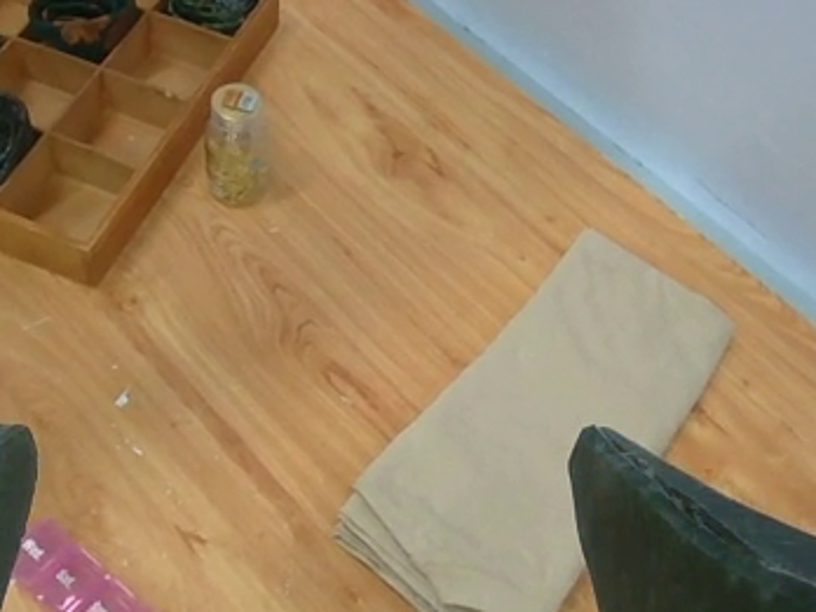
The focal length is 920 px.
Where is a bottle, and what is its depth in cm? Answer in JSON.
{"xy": [235, 132], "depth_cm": 69.4}
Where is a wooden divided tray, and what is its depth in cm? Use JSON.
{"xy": [120, 120], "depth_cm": 79.1}
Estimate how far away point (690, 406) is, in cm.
67.3
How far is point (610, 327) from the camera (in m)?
0.69
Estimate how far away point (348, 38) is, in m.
0.88
